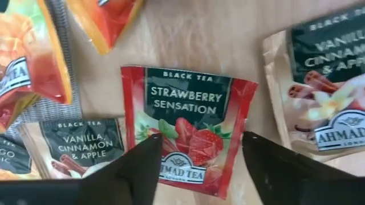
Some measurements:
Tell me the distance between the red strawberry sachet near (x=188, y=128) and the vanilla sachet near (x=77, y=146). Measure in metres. About 0.062 metres apart.
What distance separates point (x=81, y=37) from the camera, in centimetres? Maybe 7.8 centimetres.
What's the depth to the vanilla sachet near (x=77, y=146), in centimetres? 10.1 centimetres from the camera.
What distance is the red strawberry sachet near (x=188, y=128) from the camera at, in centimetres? Roughly 9.2 centimetres.
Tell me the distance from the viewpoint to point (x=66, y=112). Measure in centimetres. I'd say 9.4 centimetres.
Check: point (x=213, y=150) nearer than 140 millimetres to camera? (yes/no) Yes
